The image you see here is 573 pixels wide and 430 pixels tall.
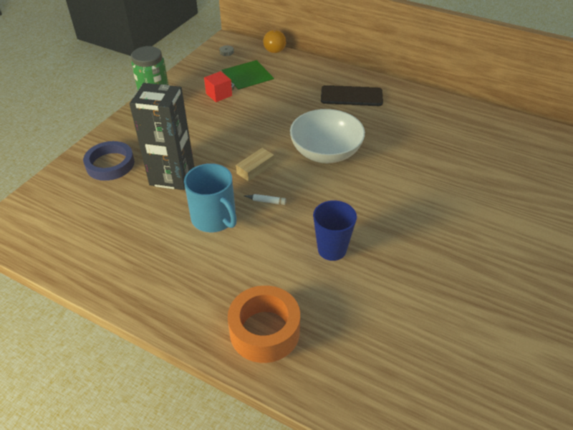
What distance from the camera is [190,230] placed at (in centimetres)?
106.7

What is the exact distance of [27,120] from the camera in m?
2.432

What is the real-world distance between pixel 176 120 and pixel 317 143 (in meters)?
0.337

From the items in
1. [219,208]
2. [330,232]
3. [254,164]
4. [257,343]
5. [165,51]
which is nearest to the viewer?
[257,343]

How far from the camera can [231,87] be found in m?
1.387

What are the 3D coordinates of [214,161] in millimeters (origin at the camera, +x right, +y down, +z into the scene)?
(-154, -114, 1206)

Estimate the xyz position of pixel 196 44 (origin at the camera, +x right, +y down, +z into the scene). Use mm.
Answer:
(-460, -873, 2880)

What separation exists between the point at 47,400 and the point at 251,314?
922 mm

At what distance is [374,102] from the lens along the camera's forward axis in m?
1.339

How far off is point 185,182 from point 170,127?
0.350 ft

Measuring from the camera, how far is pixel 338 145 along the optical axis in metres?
1.236

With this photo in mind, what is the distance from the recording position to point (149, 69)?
1234mm

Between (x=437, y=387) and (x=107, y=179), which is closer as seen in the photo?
(x=437, y=387)

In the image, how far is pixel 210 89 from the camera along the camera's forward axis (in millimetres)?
1349

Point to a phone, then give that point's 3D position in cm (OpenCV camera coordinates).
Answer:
(352, 95), at (15.8, -28.8, 136.0)

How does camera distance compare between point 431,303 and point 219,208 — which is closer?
point 431,303

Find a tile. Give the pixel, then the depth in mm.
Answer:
(248, 74), 1437 mm

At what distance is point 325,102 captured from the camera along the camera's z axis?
53.02 inches

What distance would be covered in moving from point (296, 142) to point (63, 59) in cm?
206.8
